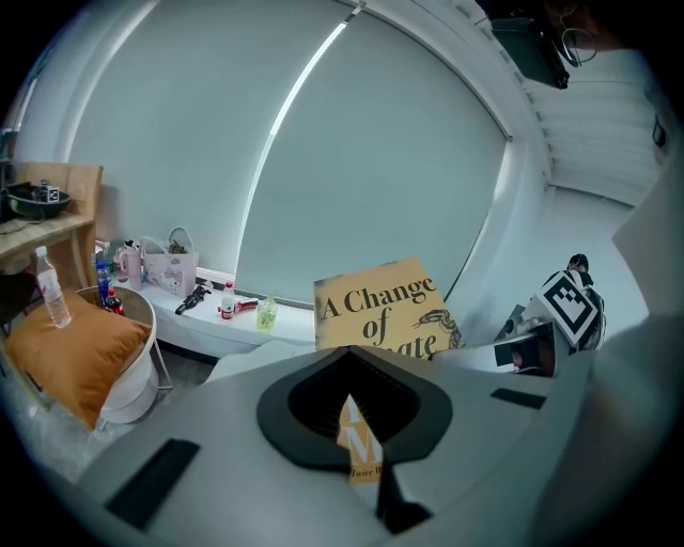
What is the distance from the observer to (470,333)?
4.446 ft

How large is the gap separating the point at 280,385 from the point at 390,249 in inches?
39.04

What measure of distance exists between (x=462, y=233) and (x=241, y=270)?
5.125 ft

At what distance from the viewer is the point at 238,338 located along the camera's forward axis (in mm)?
718

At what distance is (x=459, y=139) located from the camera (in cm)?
79.4

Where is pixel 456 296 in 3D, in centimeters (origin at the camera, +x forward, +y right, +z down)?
(132.8, 107.1, 24.3)

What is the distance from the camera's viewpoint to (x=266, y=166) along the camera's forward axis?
0.638 m

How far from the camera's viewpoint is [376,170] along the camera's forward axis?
2.540 feet

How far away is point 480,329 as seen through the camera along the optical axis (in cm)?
134.3

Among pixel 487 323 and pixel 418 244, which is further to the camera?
pixel 487 323

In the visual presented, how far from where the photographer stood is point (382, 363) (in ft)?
0.266

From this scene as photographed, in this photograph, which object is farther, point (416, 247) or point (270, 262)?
point (416, 247)

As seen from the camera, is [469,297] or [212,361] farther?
[469,297]

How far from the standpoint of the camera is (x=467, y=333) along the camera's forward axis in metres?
1.349

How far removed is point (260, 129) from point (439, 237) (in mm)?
1275

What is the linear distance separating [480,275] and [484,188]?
74.9cm

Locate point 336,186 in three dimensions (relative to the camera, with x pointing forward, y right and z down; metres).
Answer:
(0.759, -0.035, -0.426)

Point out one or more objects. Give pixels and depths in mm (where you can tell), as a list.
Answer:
- orange cushion (72, 352)
- wooden shelf (62, 227)
- windowsill (213, 327): 660 mm
